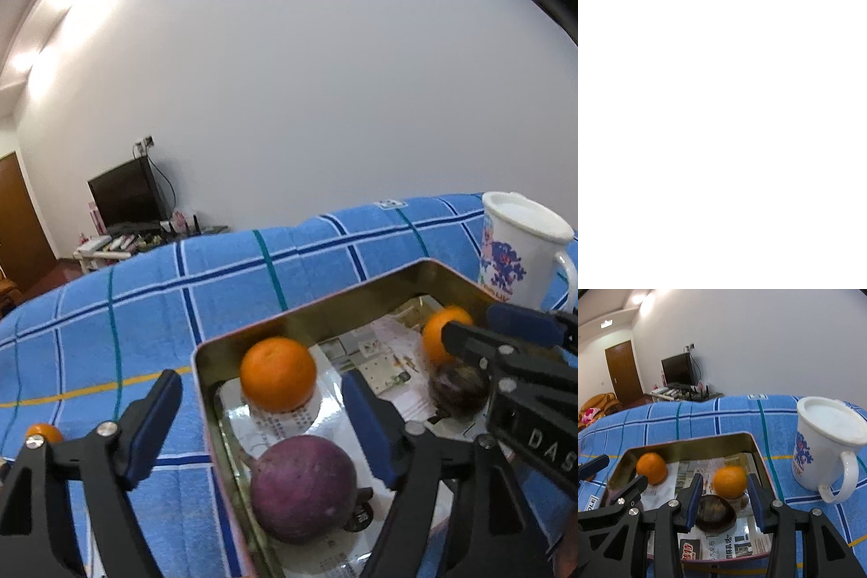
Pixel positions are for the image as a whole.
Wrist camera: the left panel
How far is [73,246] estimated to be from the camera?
261.0 centimetres

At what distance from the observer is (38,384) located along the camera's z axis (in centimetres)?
17.9

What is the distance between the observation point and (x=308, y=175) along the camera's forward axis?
1145mm

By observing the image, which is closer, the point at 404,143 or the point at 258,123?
the point at 404,143

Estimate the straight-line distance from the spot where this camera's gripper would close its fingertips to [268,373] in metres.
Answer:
0.02

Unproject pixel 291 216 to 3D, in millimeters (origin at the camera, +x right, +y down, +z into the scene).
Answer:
(14, -355, 1305)

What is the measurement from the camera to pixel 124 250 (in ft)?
4.91

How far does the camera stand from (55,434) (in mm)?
124

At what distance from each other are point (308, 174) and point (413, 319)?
107.4 centimetres

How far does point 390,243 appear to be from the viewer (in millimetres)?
247

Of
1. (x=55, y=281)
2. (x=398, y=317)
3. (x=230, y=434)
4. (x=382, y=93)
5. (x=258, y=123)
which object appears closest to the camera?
(x=230, y=434)

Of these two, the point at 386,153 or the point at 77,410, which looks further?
the point at 386,153

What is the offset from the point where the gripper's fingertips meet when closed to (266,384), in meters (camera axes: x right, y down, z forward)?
(0.002, 0.012, 0.019)

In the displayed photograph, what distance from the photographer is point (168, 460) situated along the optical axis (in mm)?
133

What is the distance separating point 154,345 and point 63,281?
358.8 centimetres

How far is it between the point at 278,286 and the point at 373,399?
155 millimetres

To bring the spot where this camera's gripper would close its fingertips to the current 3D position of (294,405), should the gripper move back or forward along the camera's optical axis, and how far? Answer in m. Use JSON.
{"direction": "forward", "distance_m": 0.024}

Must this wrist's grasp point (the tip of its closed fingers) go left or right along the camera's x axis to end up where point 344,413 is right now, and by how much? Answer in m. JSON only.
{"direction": "right", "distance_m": 0.049}

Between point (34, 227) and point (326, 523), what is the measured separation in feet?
15.09

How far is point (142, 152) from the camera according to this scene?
1376 mm

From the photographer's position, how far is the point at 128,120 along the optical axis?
4.238ft

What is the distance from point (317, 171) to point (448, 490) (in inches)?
47.04

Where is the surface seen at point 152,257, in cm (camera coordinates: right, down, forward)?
(-13.3, -3.3, 24.3)

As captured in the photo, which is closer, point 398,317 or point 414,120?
point 398,317

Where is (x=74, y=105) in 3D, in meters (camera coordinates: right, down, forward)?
(-1.719, -1.603, 1.332)

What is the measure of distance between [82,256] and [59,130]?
137.8cm

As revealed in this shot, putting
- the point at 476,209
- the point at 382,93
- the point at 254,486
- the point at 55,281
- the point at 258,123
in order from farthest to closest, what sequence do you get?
the point at 55,281, the point at 258,123, the point at 382,93, the point at 476,209, the point at 254,486
